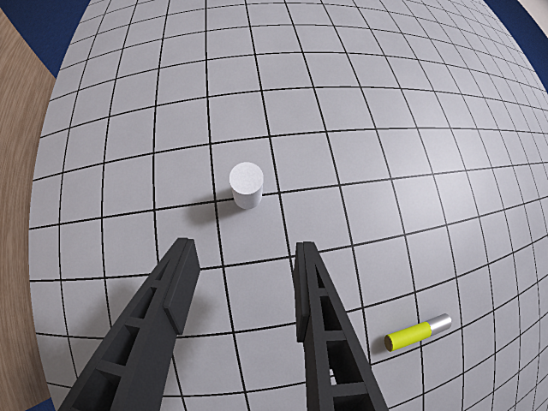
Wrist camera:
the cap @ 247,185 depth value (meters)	0.119
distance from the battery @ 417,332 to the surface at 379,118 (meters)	0.139
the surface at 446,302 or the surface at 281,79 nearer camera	surface at 446,302
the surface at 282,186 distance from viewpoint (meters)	0.151
